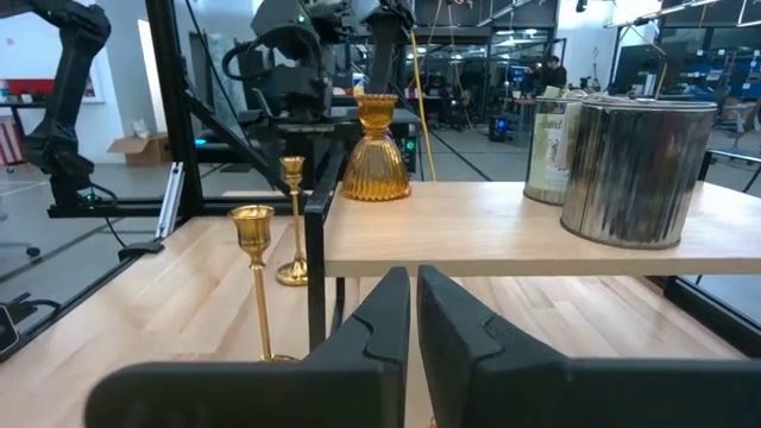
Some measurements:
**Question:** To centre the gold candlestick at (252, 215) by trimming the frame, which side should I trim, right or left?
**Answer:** Right.

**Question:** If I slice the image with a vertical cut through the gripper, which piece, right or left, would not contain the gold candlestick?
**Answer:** Right.

